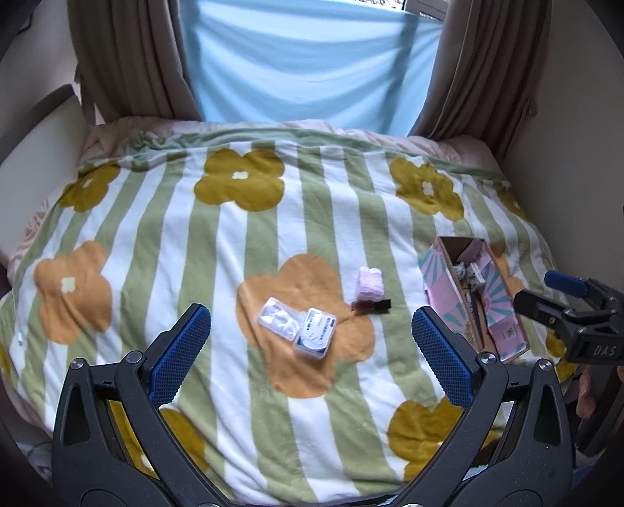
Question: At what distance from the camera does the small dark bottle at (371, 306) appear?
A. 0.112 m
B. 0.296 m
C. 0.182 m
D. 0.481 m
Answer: D

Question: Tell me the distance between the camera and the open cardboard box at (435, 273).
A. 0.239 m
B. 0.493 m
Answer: B

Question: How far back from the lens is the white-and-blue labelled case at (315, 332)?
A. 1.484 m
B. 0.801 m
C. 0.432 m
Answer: C

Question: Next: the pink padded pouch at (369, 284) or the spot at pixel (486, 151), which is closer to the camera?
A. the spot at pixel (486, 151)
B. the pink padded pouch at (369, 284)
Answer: B

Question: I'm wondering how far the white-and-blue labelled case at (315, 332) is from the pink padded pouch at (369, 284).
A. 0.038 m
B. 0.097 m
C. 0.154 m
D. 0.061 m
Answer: C

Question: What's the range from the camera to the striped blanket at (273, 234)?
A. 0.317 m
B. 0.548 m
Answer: B

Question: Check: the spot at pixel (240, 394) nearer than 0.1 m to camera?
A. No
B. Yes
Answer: A

